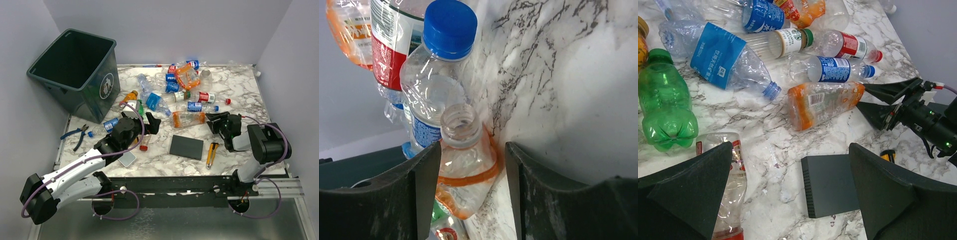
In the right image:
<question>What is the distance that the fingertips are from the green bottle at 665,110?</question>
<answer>7.1 inches.</answer>
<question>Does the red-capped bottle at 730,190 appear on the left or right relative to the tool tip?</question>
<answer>Left.</answer>
